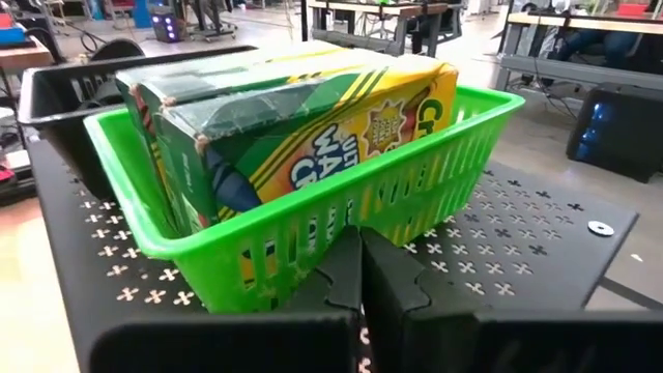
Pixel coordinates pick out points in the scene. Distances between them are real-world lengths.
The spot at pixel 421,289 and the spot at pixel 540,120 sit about 335.1 centimeters from each other.
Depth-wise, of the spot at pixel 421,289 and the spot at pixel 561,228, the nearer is the spot at pixel 421,289.
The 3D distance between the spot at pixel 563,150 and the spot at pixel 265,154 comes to 287.4 centimeters.
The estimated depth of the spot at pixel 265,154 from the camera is 10.4 centimeters.
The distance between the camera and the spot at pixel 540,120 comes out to 285.0 centimeters.
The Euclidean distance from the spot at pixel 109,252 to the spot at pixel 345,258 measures 12.1 centimeters.
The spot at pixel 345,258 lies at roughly 7.9 centimeters from the camera.
